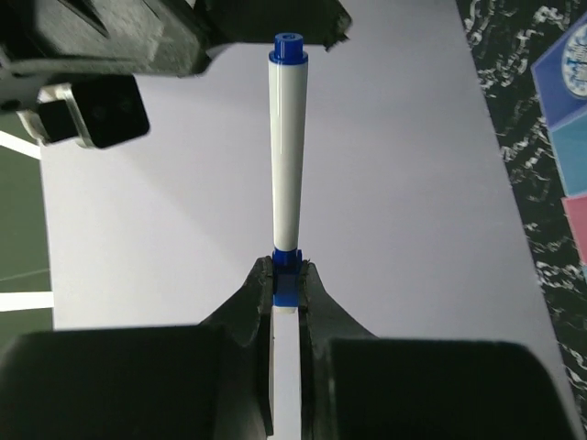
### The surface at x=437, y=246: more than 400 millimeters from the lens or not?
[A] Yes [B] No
[A] Yes

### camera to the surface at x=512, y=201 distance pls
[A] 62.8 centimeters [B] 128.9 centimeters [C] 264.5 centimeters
[A] 62.8 centimeters

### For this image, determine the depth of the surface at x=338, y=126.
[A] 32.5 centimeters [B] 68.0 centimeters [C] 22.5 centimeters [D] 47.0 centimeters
[B] 68.0 centimeters

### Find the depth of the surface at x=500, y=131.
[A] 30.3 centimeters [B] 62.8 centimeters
[B] 62.8 centimeters

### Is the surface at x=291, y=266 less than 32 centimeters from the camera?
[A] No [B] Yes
[B] Yes

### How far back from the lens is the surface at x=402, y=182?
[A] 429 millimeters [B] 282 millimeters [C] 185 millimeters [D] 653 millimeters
[D] 653 millimeters

